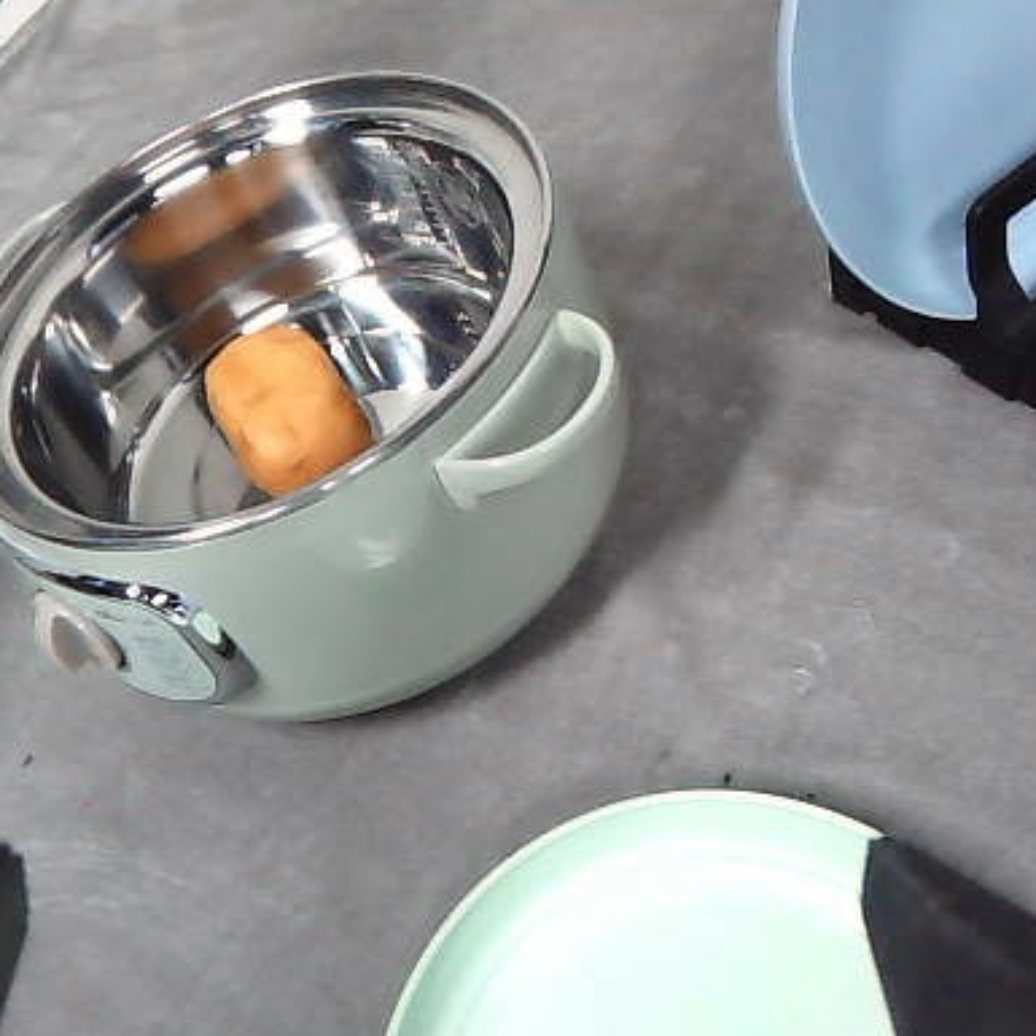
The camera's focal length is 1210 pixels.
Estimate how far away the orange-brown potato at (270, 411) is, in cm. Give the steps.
Physical size ≈ 4.9 cm
Edge pixels: (228, 436), (337, 373)
Apparent size = √((337 - 228)² + (436 - 373)²) = 126 px
Distance from the camera = focal length × physical size / apparent size = 1210 × 4.9 / 126 = 47.1 cm
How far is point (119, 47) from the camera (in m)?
0.90
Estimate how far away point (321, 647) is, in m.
0.42
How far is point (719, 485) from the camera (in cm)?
49.1
